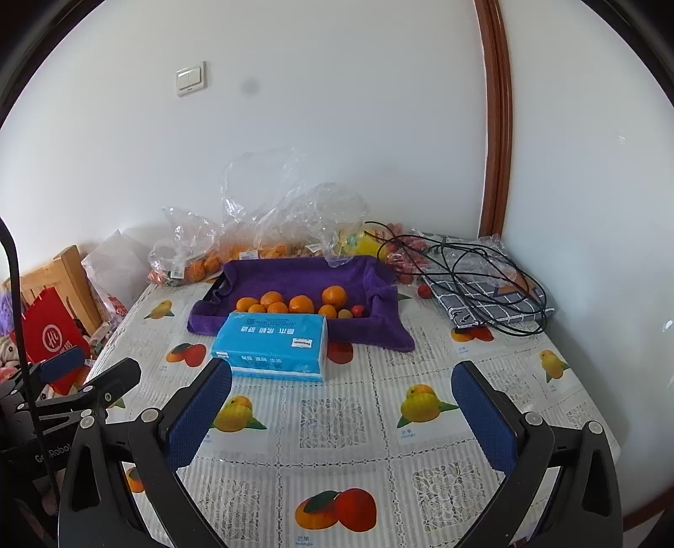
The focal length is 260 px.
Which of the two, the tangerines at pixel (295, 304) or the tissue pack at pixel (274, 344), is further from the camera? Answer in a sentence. Checking the tangerines at pixel (295, 304) against the tissue pack at pixel (274, 344), the farther from the camera turns out to be the tangerines.
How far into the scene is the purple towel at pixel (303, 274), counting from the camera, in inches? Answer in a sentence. The z-distance from the camera to the purple towel at pixel (303, 274) is 22.3 in.
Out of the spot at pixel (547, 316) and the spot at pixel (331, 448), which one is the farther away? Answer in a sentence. Of the spot at pixel (547, 316) and the spot at pixel (331, 448), the more distant from the viewpoint is the spot at pixel (547, 316).
